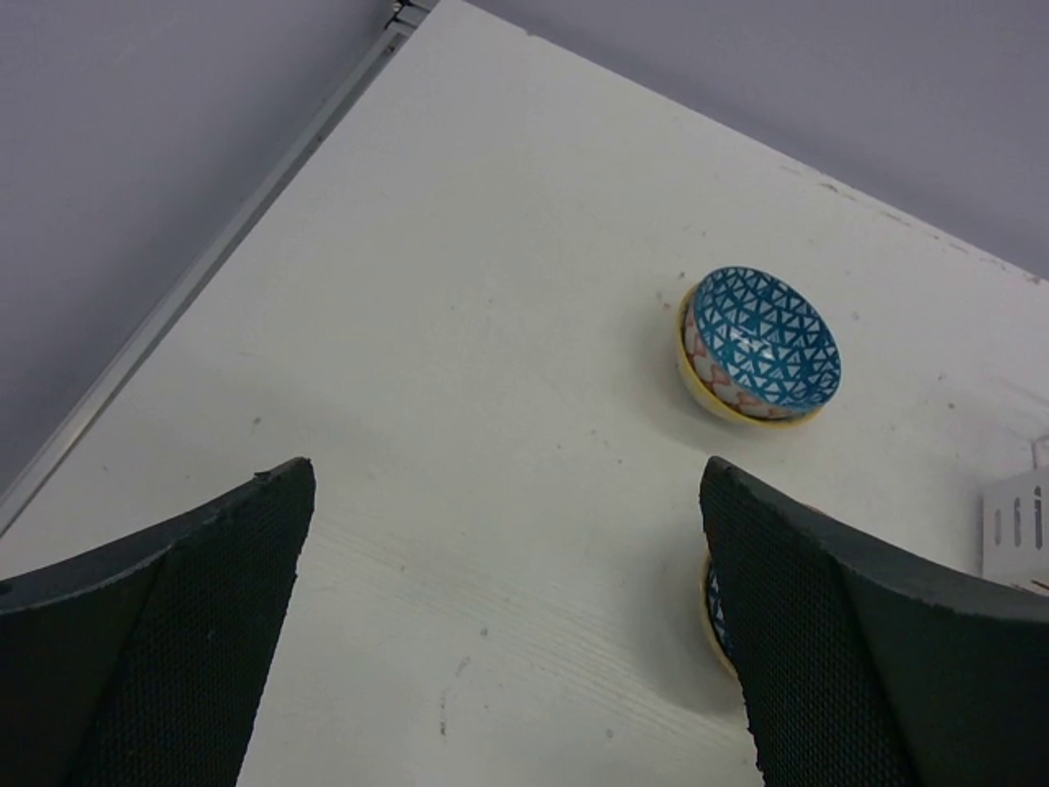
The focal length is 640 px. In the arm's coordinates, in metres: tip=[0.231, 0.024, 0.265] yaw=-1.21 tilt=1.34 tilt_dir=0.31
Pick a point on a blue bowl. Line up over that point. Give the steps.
Blue bowl: at (762, 332)
Going straight down, the gripper lands at: (422, 647)
Error right in the picture ≈ 0.236 m
Error up in the picture ≈ 0.224 m
Picture right, in the arm's axes = (cos(yaw), sin(yaw)) = (cos(-1.21), sin(-1.21)) = (0.353, -0.936)
Picture up, in the arm's axes = (-sin(yaw), cos(yaw)) = (0.936, 0.353)
Move = error right · picture right + error up · picture up = 0.236 · (0.353, -0.936) + 0.224 · (0.936, 0.353) = (0.293, -0.142) m
Target = tip + move = (0.231, 0.024) + (0.293, -0.142) = (0.524, -0.118) m
Length of the move = √(0.293² + (-0.142)²) = 0.326 m
Lined up already (within 0.02 m)? 0.326 ≥ 0.02, so no
